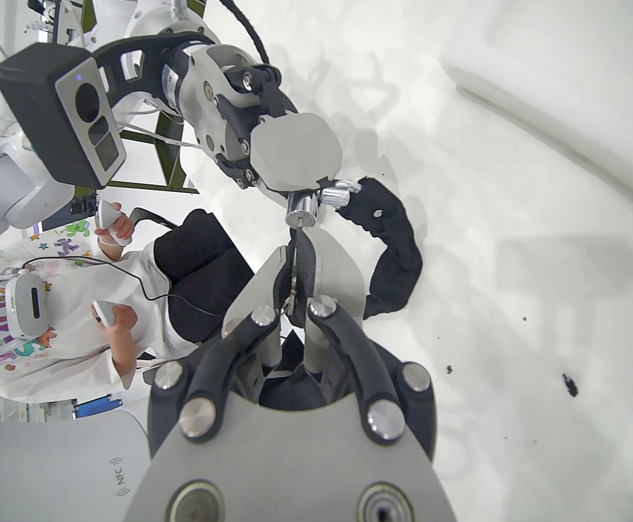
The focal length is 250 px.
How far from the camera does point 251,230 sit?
0.37 meters

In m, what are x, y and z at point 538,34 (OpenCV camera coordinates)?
(0.113, -0.113, 0.110)

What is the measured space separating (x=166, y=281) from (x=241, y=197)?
0.52 meters

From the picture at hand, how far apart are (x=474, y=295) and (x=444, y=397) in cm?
9.1

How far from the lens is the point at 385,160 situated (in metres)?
0.22

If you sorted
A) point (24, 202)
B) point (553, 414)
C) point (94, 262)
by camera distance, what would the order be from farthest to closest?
point (94, 262) → point (24, 202) → point (553, 414)

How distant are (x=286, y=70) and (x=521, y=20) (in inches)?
9.76

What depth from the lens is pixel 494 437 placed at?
0.19 m

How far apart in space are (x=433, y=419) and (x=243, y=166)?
17.0cm

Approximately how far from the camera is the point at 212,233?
0.68m

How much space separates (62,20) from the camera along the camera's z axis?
0.98 metres

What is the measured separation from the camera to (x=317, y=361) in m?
0.09

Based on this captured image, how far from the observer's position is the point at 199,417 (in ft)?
0.18

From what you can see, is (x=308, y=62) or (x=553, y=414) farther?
(x=308, y=62)

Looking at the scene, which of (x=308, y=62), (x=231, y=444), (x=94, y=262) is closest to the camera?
(x=231, y=444)

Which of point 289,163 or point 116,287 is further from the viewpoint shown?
point 116,287

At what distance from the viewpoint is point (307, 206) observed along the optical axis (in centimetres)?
14.8

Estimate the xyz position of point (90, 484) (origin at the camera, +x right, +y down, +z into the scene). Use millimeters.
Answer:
(-222, 222, 217)

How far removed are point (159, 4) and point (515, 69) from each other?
0.799 ft

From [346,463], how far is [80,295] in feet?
2.80

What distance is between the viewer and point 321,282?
0.310 ft

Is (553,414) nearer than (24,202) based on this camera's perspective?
Yes

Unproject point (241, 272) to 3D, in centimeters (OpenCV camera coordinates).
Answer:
(-19.5, 3.1, 62.6)
